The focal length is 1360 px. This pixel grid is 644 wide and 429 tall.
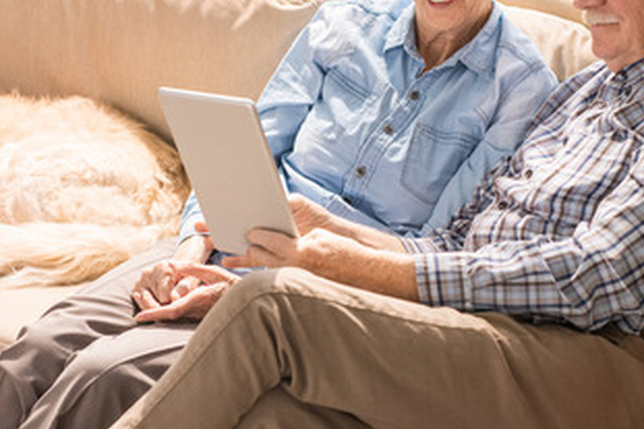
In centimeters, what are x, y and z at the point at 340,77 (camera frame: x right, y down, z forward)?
(3, -24, 236)

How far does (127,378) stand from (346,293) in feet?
1.23

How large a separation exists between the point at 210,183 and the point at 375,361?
42cm

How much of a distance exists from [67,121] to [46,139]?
9 cm

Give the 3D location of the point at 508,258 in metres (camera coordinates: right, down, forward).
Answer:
(0.26, 0.06, 1.92)

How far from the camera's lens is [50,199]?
8.30ft

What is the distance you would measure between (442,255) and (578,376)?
0.26m

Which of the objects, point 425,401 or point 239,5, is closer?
point 425,401

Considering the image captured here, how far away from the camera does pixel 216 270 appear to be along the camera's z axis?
2.13m

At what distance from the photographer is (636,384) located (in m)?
1.82

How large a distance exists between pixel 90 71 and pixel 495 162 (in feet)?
3.46

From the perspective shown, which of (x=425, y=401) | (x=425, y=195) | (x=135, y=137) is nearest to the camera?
(x=425, y=401)

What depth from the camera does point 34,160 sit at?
2582 millimetres

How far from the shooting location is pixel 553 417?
1782 mm

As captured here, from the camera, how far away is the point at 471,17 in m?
2.28

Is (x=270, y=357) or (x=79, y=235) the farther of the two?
(x=79, y=235)

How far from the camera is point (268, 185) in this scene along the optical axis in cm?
195

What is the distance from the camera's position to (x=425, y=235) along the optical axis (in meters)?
2.20

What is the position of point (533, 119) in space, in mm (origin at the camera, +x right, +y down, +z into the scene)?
(341, -154, 2199)

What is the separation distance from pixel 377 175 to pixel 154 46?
0.74 meters

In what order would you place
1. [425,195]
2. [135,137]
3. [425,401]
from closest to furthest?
[425,401] < [425,195] < [135,137]

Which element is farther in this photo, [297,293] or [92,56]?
[92,56]

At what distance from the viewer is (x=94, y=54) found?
2.87 metres
